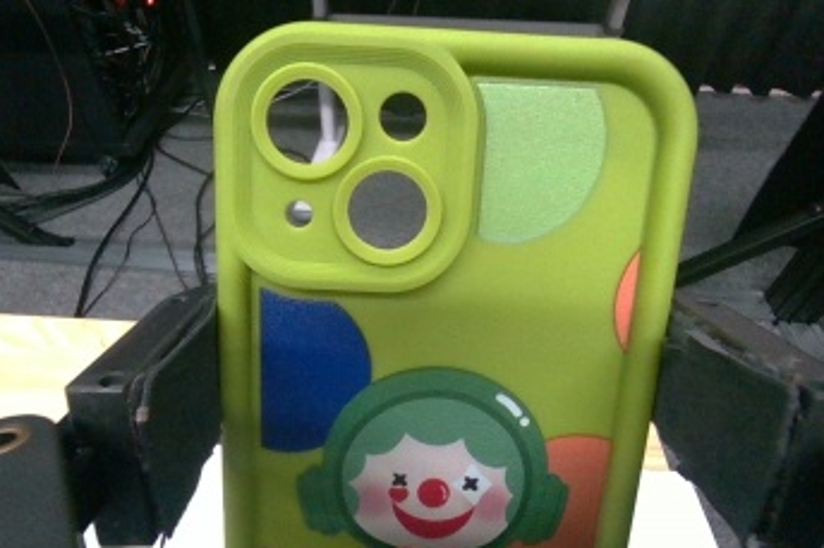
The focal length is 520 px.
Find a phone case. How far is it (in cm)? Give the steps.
Pixel: (449, 254)
Opposite edges: (221, 297), (669, 297)
Apparent span = 669 − 221 = 448 px
True span ≈ 6.9 cm
Depth = focal length × true span ÷ apparent span = 520 × 6.9 ÷ 448 = 8.0 cm
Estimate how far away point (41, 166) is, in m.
1.51
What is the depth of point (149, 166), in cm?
156.0
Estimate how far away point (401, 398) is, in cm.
8.3
